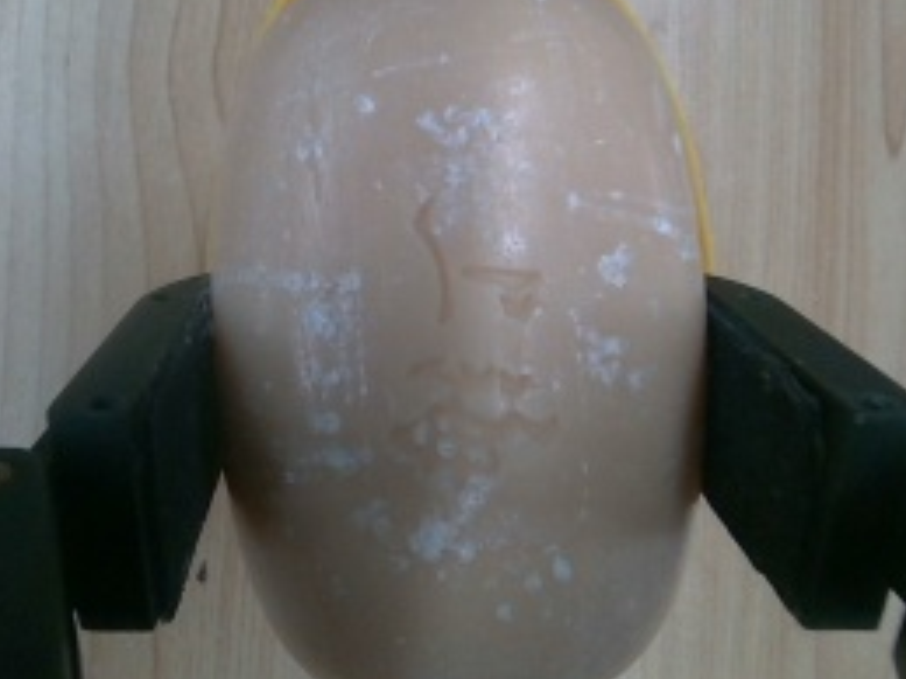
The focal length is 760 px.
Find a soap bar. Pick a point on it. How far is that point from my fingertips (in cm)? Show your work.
Where the fingertips would meet: pixel (450, 334), depth ≈ 11.2 cm
Soap bar: pixel (459, 299), depth ≈ 7.2 cm
Forward = object depth − fingertip depth = 7.2 − 11.2 = -4.0 cm
Right of the fingertips ≈ -0.2 cm
Down from the fingertips ≈ -0.6 cm
Straight-line distance = √(forward² + right² + down²) = √((-4.0)² + (-0.2)² + (-0.6)²) = 4.0 cm
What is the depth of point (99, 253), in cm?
16.5
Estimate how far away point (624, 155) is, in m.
0.078
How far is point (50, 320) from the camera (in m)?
0.164
